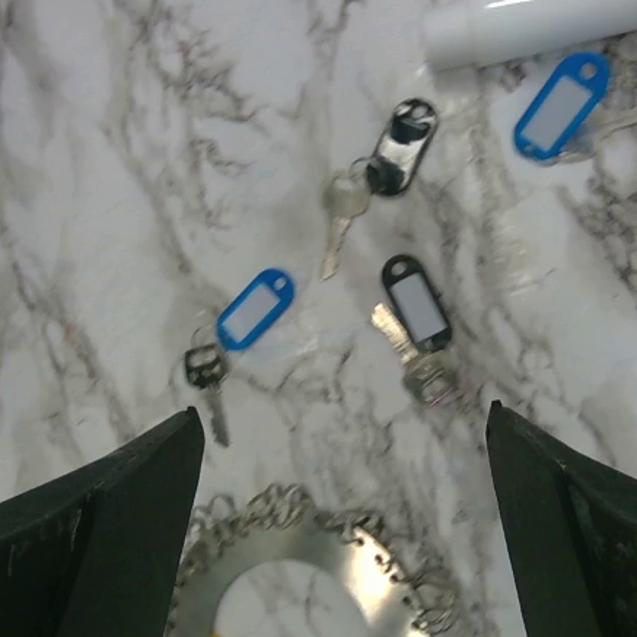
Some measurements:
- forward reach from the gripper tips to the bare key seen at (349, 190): 153 mm.
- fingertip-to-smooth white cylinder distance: 181 mm.
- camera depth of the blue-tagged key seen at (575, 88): 228 mm.
